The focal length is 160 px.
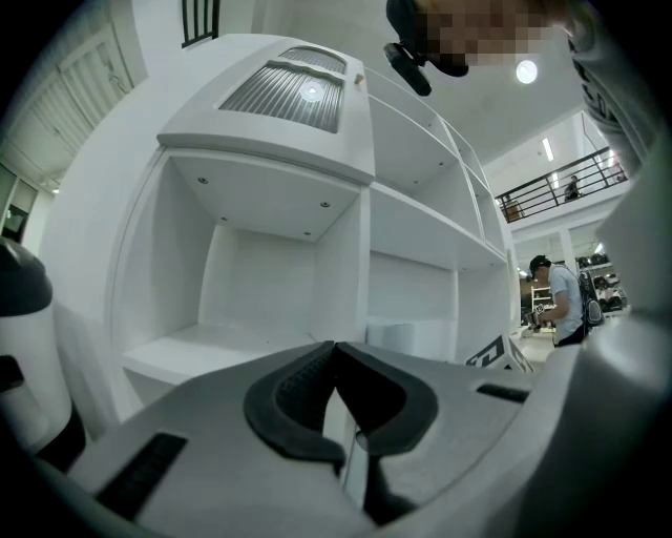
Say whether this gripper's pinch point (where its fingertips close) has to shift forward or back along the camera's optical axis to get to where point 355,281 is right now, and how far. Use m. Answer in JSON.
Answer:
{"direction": "forward", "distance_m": 0.077}

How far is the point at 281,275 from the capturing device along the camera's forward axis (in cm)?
37.4

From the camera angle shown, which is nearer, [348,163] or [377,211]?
[348,163]

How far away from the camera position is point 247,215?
276 mm

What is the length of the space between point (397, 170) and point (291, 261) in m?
0.502

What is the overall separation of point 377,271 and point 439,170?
449 mm

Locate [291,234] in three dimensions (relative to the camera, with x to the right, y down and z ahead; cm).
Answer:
(-10.7, -7.9, 36.7)

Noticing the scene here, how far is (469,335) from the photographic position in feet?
1.843

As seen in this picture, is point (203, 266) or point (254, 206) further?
point (203, 266)

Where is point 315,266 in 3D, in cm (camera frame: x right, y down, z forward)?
(-5.1, -0.4, 38.7)

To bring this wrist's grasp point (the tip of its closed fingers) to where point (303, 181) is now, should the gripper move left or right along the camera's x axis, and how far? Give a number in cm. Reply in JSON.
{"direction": "left", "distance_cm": 4.9}

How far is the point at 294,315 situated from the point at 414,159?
2.029 feet

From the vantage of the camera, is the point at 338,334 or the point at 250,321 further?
the point at 250,321

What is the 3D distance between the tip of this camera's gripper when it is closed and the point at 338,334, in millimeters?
109

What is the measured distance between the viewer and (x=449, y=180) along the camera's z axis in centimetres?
44.5

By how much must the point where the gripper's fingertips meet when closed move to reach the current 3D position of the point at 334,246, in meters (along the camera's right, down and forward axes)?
(-0.011, -0.091, 0.163)

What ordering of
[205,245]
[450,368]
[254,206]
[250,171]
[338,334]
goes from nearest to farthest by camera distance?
[450,368], [250,171], [338,334], [254,206], [205,245]

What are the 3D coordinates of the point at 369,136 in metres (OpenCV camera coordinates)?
(0.053, -0.212, 0.209)

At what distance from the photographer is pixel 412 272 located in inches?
21.93

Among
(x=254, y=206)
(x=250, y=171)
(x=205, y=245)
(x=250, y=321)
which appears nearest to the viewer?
(x=250, y=171)

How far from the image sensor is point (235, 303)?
0.326 metres

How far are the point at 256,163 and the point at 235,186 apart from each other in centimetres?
6.0

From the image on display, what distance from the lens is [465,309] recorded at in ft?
1.987

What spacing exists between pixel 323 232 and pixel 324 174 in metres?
0.161

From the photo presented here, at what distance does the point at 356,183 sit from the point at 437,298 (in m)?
0.609

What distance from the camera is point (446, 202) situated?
0.462 m

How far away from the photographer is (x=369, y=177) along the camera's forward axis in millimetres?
195
